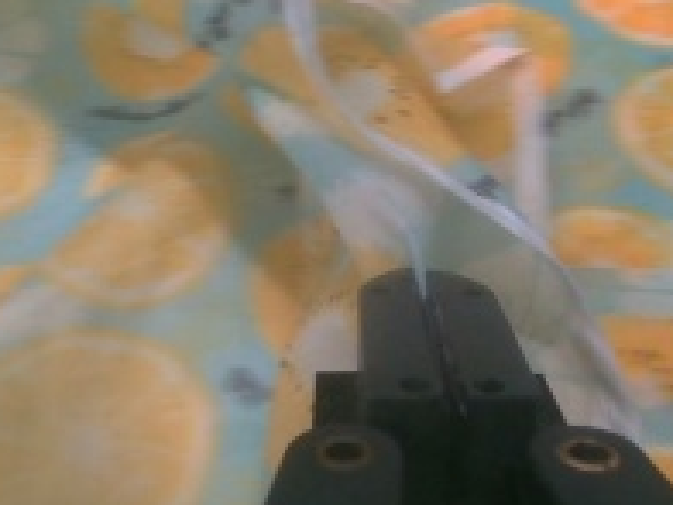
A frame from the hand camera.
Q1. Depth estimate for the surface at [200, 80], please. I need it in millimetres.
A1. 201 mm, roughly.

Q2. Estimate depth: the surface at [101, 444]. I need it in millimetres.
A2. The surface at [101, 444] sits about 153 mm away.

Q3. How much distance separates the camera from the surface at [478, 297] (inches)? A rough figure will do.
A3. About 4 in.

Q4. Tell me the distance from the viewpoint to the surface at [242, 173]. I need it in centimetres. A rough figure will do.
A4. It's 19 cm away.

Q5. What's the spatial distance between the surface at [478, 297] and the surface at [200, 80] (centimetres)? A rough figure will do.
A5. Roughly 12 cm.

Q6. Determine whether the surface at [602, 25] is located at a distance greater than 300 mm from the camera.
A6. No.

